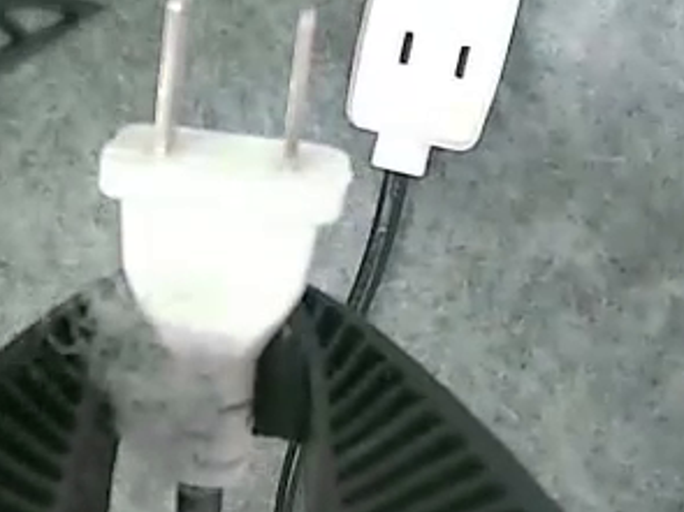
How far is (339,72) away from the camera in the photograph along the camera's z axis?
9.05 inches

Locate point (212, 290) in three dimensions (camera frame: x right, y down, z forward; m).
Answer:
(-0.013, 0.004, 0.108)

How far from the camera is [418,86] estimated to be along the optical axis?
8.48 inches

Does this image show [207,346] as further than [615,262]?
No

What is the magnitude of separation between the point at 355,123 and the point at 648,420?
0.098 m

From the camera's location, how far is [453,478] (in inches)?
3.84

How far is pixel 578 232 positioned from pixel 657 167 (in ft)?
0.077

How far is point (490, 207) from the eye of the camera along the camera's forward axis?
0.782ft

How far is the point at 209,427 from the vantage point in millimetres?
116

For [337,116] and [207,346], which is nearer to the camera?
[207,346]

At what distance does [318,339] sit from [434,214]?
0.124m

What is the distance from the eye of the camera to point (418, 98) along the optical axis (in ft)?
0.708

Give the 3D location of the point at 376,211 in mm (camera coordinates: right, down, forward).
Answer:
(8, -10, 233)

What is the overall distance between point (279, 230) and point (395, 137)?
0.402ft

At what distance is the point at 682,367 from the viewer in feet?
0.817

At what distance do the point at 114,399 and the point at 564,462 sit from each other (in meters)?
0.158

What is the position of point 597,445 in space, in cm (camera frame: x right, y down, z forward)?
(5.8, 4.3, 24.8)

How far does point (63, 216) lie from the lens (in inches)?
8.86

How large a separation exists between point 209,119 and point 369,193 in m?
0.039

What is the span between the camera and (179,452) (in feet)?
0.385

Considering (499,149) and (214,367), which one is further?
(499,149)
